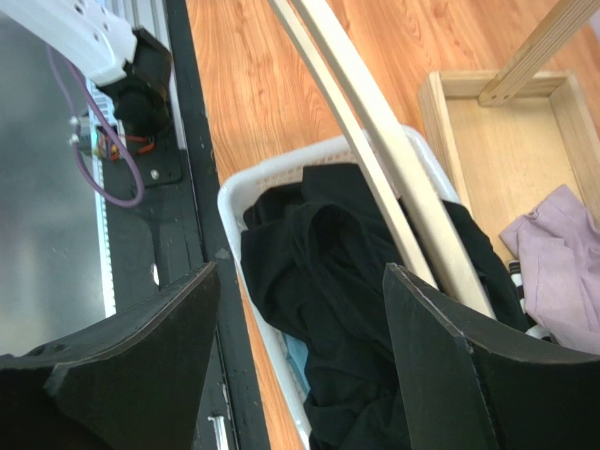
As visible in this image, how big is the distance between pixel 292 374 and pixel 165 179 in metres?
0.314

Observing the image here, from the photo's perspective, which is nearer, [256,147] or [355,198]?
[355,198]

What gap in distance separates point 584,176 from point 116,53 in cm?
65.1

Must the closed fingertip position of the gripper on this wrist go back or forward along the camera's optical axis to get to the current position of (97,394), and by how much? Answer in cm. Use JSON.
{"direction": "back", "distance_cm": 8.7}

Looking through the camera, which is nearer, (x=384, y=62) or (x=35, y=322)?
(x=35, y=322)

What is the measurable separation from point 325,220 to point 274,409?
26.3 centimetres

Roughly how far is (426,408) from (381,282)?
0.846 feet

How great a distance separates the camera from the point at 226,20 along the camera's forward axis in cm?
66.1

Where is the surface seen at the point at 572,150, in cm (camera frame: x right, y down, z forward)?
(41.9, -11.5, 61.1)

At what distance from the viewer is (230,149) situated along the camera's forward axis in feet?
1.930

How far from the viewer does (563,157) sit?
61.9cm

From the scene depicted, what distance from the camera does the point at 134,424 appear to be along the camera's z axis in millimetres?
75

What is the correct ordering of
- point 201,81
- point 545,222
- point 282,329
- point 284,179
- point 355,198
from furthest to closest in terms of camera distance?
point 201,81 > point 545,222 > point 284,179 > point 355,198 > point 282,329

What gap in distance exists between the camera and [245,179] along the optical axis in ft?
1.512

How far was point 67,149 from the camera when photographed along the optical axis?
567 millimetres

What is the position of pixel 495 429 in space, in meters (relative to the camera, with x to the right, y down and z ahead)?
(0.031, 0.033, 0.064)

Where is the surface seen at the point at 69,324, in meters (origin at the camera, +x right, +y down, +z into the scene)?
(-0.282, 0.121, 0.493)

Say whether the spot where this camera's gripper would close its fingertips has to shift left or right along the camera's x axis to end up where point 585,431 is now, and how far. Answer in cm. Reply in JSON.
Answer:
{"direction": "right", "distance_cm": 3.3}

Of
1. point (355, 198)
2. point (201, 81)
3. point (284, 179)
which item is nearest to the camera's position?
point (355, 198)

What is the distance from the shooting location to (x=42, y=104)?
587 millimetres

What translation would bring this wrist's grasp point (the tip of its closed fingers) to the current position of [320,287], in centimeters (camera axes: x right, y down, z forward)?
(1.8, 3.7, 19.8)

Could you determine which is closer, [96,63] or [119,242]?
[96,63]

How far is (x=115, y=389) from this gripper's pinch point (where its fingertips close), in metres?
0.088

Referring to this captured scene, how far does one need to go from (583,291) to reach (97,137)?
68.0 cm

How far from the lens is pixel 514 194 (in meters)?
0.593

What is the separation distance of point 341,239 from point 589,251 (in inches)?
16.08

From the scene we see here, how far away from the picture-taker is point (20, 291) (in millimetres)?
501
